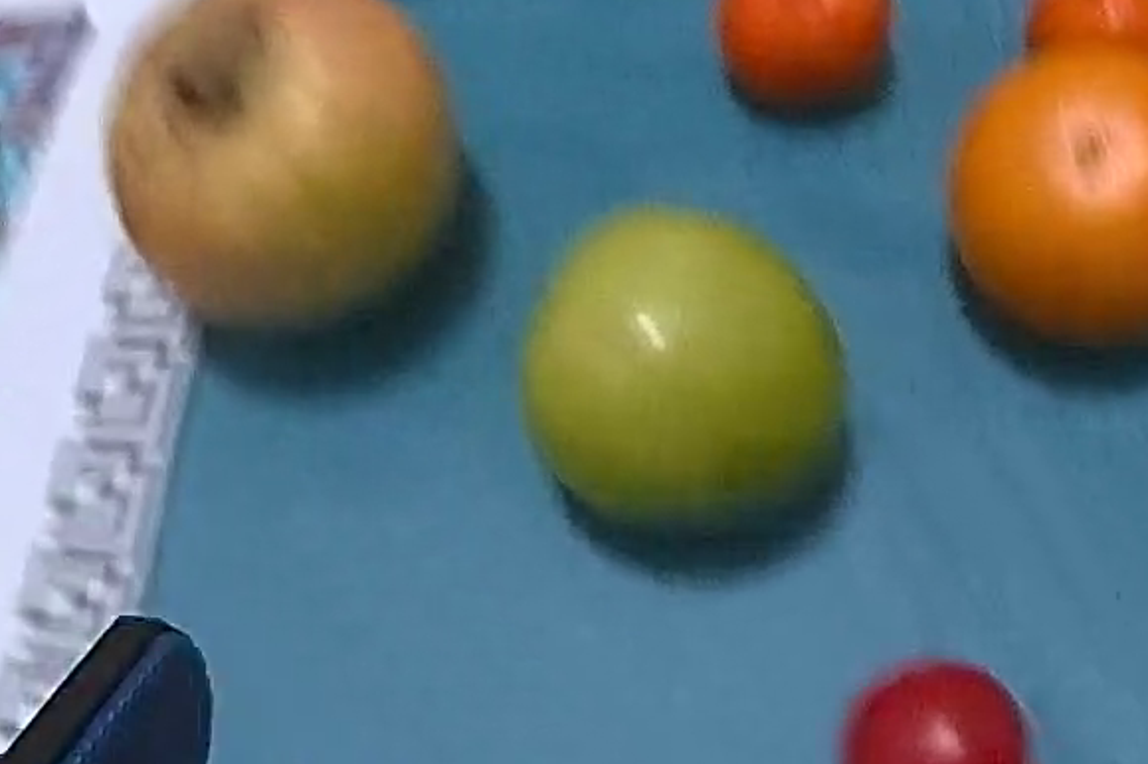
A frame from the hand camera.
A scan reads the image's pixels row by row starting from the bottom. Which does it reach first, the small red tomato at x=939, y=747 or the large orange at x=1093, y=192? -> the small red tomato
After a horizontal flip of the picture, would the small red tomato at x=939, y=747 sit further to the left or right than the green apple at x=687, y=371? -> left
Scanning the image from right to left, is the large orange at x=1093, y=192 passed before the green apple? -> yes
With image rows numbered from the top starting at zero, is the row number of the small red tomato at x=939, y=747 smaller than that of the green apple? -> no
If a curtain were drawn across the photo starting from the left edge, would the large orange at x=1093, y=192 be hidden before the centre is? -> no
To crop the large orange at x=1093, y=192 out of the photo while keeping the green apple, which edge should you trim from: bottom or top? -> top
